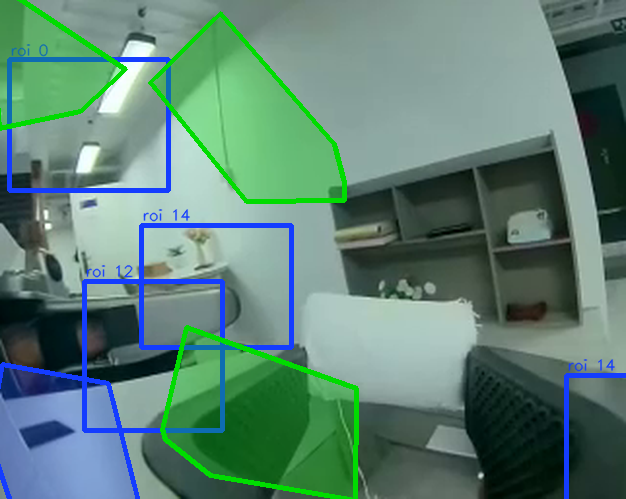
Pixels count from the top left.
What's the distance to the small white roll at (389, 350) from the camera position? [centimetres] 11
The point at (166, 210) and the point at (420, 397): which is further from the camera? point at (166, 210)
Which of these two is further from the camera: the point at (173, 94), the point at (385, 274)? point at (173, 94)
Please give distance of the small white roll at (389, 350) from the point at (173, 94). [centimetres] 307
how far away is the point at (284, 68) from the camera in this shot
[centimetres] 142
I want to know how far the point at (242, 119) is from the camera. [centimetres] 176
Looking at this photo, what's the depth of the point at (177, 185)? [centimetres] 258
